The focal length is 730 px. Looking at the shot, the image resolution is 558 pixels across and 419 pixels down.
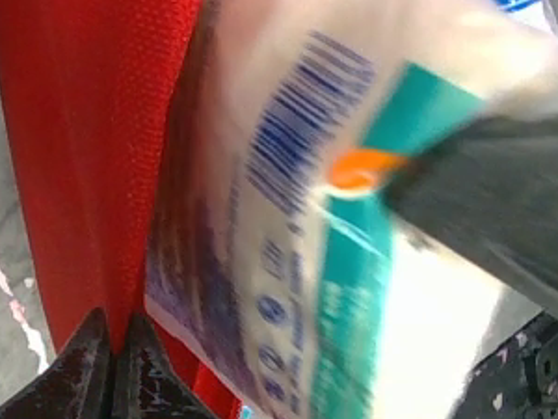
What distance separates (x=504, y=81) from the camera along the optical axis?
90mm

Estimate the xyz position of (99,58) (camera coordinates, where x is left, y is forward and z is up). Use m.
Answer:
(0.031, 0.126, 0.026)

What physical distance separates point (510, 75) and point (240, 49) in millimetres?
38

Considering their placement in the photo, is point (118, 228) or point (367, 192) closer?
point (367, 192)

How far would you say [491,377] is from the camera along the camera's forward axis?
47.3 cm

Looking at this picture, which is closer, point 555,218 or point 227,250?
point 555,218

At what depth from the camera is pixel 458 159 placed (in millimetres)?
90

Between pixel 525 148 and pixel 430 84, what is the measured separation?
0.043ft

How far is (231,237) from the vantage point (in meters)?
0.119

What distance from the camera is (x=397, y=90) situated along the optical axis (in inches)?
3.71

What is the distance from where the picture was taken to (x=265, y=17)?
10.6 cm

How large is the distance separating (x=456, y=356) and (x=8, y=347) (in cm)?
21.1

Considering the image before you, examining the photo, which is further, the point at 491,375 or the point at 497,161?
the point at 491,375

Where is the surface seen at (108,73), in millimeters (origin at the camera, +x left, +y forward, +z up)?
(29, 124, 23)

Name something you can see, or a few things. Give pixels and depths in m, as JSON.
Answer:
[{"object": "fabric", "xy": [101, 67], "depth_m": 0.125}]

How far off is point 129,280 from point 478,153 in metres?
0.062

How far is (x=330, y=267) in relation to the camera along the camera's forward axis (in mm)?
104

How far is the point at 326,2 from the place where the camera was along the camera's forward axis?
10.0cm
